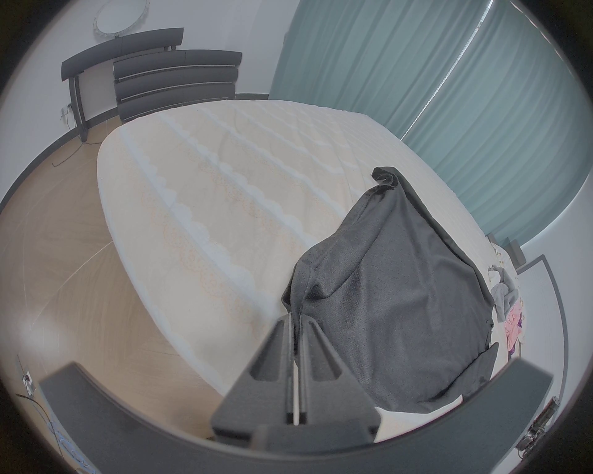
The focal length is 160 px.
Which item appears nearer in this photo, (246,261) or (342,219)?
(246,261)

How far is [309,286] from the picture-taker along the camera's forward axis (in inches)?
4.80

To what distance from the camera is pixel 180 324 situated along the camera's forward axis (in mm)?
94

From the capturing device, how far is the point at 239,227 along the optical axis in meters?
0.147

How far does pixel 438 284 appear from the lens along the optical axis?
200mm

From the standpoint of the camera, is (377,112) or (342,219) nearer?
(342,219)

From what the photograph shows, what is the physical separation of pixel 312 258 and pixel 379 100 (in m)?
1.748

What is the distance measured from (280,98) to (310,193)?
2245mm

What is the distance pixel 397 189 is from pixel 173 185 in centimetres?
35.3

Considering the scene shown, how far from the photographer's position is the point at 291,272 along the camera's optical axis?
0.142 meters

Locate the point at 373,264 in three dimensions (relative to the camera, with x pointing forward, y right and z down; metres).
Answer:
(0.170, 0.089, 0.032)

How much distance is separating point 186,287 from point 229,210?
0.082 meters

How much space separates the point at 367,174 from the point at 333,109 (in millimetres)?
593

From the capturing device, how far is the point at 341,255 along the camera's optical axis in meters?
0.146

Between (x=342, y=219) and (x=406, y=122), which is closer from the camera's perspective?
(x=342, y=219)

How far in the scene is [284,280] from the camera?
0.449 feet

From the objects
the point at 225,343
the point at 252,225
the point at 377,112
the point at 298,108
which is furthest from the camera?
the point at 377,112

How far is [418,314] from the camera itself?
0.158 metres

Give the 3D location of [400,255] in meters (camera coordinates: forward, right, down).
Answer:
(0.198, 0.146, 0.025)

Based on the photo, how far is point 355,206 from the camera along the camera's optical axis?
0.219m

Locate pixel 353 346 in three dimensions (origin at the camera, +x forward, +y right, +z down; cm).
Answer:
(11.5, 4.9, 9.3)

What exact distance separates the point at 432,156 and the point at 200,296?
5.803 feet

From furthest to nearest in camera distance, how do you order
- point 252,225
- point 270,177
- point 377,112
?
point 377,112 > point 270,177 > point 252,225
